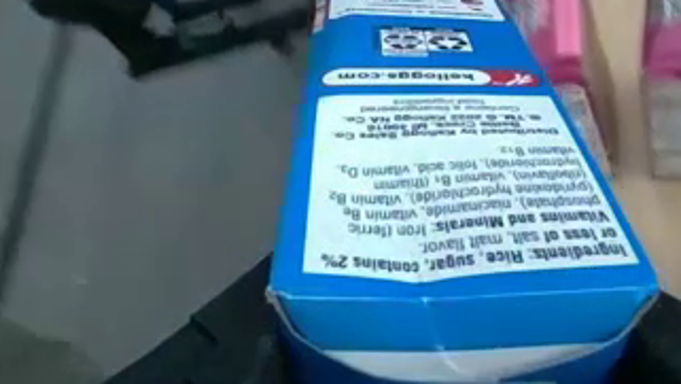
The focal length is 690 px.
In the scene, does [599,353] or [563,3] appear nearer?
[599,353]

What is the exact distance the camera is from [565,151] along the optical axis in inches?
3.66

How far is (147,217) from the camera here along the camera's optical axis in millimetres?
1842

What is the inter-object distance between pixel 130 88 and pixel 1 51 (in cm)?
79.4

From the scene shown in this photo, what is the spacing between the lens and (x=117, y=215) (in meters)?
1.898

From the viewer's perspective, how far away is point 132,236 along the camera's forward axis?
1836mm

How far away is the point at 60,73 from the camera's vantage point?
2.330 metres

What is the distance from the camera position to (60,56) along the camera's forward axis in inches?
93.52

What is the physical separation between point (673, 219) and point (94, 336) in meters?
1.608

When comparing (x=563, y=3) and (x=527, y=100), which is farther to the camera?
(x=563, y=3)

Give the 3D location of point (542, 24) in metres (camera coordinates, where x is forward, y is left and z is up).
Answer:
(0.333, -0.101, 0.084)

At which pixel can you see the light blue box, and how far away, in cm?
(465,189), 8.6 cm

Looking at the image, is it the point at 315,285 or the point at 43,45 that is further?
the point at 43,45

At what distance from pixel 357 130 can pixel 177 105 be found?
1952 mm

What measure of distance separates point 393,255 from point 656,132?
1.039 feet

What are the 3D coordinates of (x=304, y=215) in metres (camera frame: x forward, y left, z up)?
(0.084, 0.004, -0.003)

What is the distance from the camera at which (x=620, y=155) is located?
16.64 inches

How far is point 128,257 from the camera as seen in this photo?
1805 millimetres
